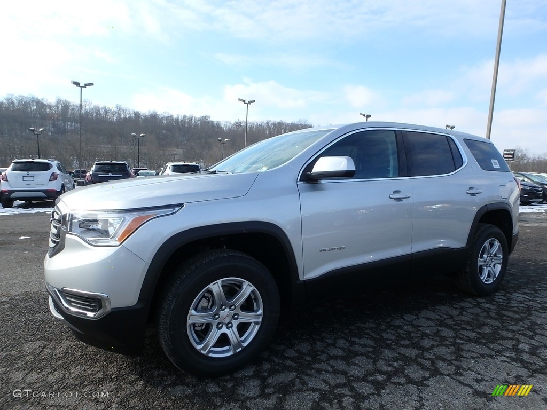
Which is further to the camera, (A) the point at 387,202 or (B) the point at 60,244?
(A) the point at 387,202

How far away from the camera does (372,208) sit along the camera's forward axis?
286 cm

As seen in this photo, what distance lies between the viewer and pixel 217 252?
2.31 m

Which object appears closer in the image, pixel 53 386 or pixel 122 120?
pixel 53 386

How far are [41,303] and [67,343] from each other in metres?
1.03

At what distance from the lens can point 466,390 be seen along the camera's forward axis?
2.18m

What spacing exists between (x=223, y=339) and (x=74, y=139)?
8129 cm

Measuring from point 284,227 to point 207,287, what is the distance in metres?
0.66

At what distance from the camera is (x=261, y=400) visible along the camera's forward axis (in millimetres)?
2072

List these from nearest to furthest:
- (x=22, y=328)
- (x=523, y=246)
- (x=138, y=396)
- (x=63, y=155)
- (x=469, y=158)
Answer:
(x=138, y=396)
(x=22, y=328)
(x=469, y=158)
(x=523, y=246)
(x=63, y=155)

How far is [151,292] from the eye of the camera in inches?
81.7

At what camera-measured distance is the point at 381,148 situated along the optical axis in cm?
321

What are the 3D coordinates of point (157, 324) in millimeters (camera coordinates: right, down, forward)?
(-697, 720, 2133)

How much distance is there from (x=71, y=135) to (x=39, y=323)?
81.9 m

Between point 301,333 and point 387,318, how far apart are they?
34.2 inches

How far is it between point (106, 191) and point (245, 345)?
1373mm

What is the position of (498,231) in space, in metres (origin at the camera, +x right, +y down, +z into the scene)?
(2.48, 0.30, 3.89)

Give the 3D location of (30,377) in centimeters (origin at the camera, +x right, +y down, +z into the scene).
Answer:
(-155, 109, 225)

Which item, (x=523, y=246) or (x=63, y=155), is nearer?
(x=523, y=246)

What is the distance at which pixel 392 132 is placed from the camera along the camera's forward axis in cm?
332

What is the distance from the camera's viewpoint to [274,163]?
2.87 metres

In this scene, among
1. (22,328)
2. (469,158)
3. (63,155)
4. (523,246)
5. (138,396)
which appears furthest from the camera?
(63,155)

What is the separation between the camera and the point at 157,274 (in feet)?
6.79
